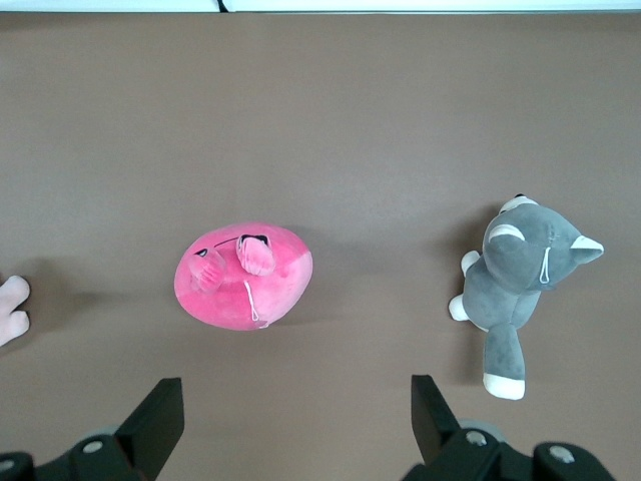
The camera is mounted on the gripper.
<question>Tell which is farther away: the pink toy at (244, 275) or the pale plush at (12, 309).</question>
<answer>The pale plush</answer>
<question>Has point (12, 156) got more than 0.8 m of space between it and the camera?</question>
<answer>Nope</answer>
